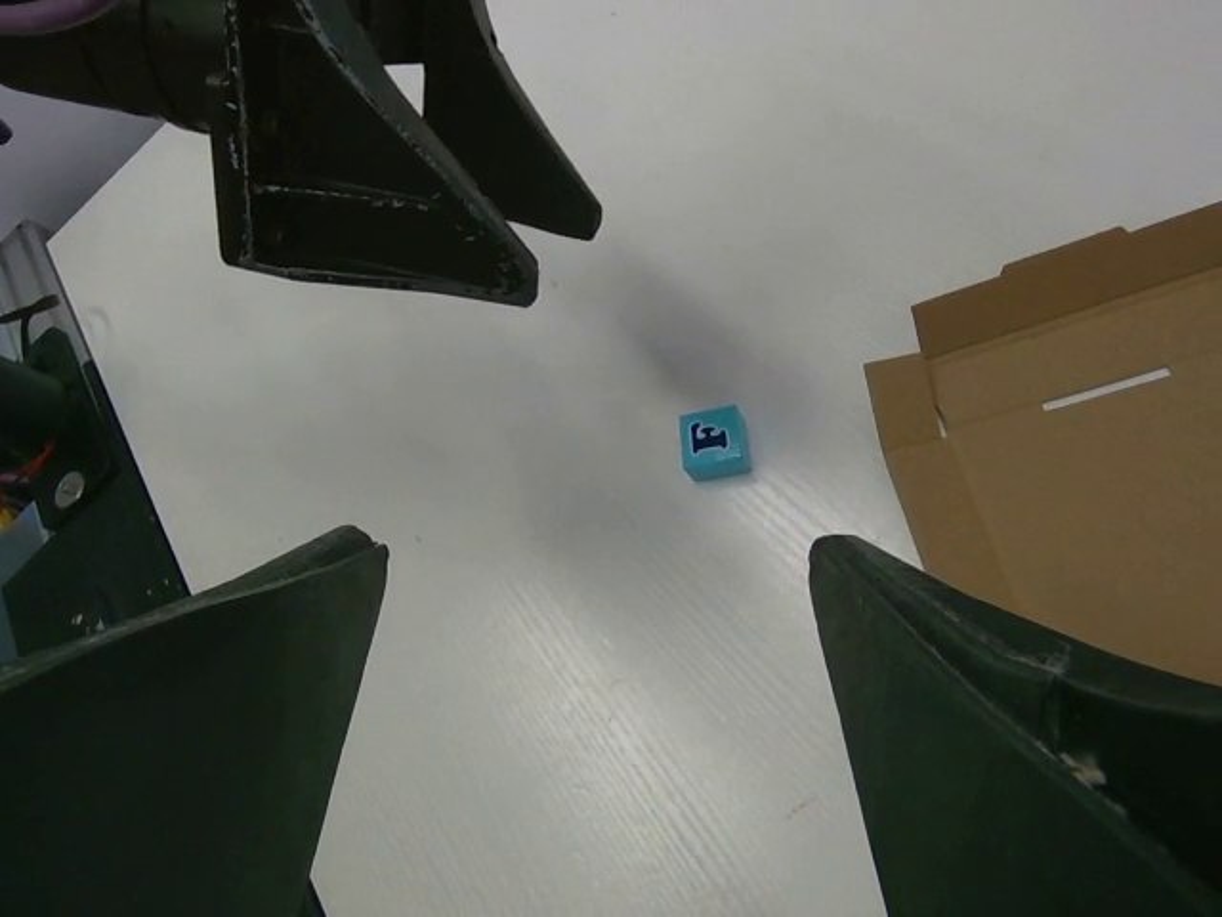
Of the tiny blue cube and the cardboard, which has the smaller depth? The cardboard.
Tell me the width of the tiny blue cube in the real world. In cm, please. ~3.1 centimeters.
